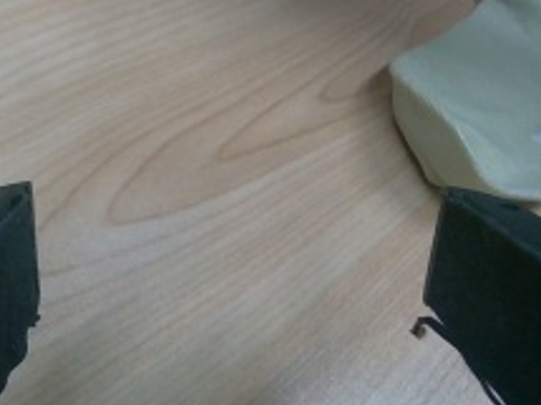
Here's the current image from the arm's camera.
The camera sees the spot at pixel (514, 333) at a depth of 8 cm.
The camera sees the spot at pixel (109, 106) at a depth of 15 cm.
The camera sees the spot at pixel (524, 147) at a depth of 21 cm.
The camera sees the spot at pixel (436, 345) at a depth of 15 cm.
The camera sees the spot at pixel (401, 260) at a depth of 16 cm.
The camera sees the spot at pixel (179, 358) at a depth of 12 cm.
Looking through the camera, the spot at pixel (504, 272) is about 8 cm away.
